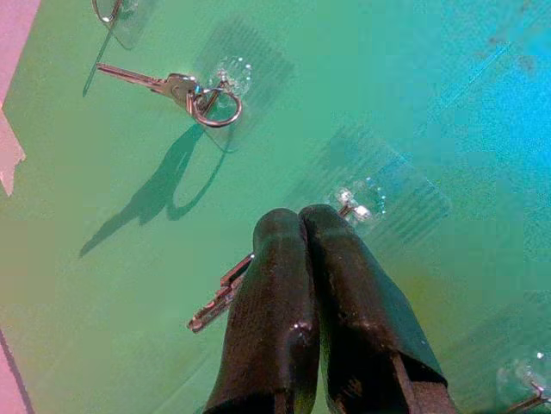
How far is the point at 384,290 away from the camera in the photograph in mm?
66

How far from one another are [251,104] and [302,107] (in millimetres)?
28

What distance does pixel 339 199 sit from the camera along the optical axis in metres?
0.147

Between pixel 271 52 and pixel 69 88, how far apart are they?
16.7 cm

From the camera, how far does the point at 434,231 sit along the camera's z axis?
129 millimetres

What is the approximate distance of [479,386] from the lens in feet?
0.394

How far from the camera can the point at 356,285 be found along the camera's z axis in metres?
0.065

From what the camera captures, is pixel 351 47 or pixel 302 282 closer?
pixel 302 282

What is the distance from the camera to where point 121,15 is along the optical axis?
21.8 cm

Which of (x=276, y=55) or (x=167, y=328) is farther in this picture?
(x=167, y=328)

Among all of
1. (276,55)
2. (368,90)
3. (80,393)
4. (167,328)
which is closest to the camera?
(368,90)

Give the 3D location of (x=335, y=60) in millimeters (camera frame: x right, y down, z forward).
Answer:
(26, -60, 148)

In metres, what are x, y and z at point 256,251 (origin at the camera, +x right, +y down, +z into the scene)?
(-0.004, 0.011, 0.080)

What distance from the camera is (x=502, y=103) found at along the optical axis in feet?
0.388

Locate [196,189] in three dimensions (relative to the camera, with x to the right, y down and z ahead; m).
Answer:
(-0.042, -0.007, 0.187)

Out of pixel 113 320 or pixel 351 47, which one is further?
pixel 113 320

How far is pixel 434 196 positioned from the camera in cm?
12.9

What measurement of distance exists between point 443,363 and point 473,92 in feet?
0.320

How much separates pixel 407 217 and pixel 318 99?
63 mm

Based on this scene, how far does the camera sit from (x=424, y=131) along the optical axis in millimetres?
131

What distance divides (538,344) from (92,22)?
0.292m

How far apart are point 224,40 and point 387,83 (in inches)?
3.51

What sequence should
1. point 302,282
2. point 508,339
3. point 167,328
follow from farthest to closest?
point 167,328
point 508,339
point 302,282
